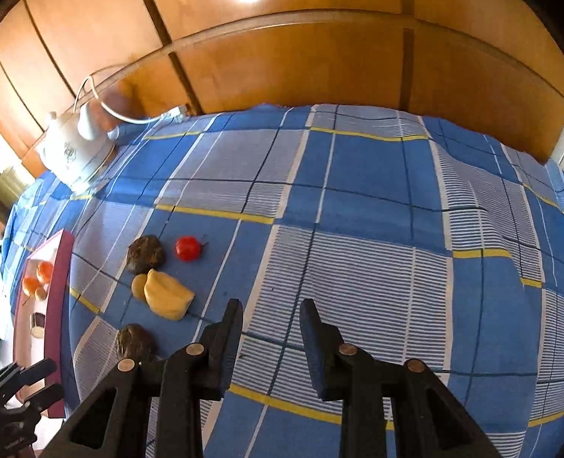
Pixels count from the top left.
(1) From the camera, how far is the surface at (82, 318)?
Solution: 182 mm.
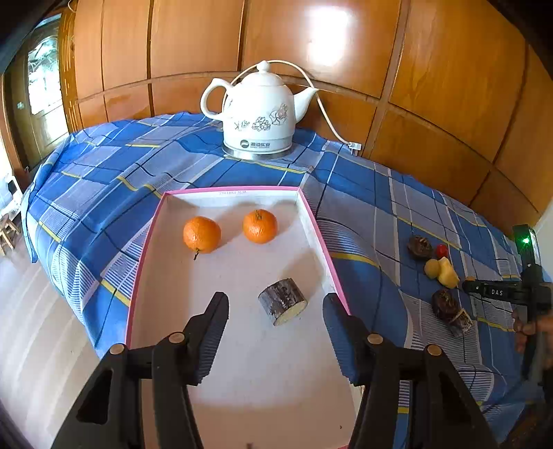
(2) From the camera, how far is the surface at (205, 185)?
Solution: 324 mm.
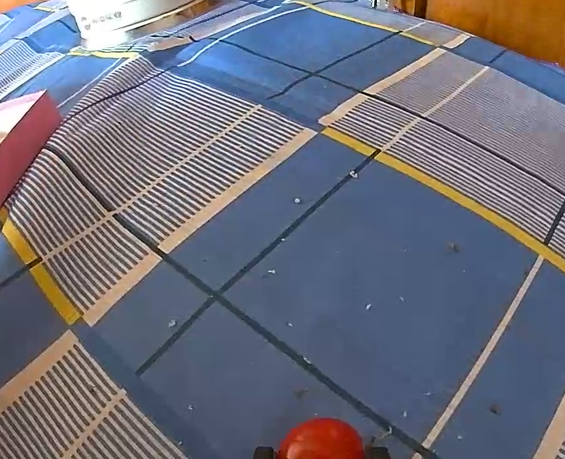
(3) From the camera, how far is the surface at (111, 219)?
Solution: 200 mm.
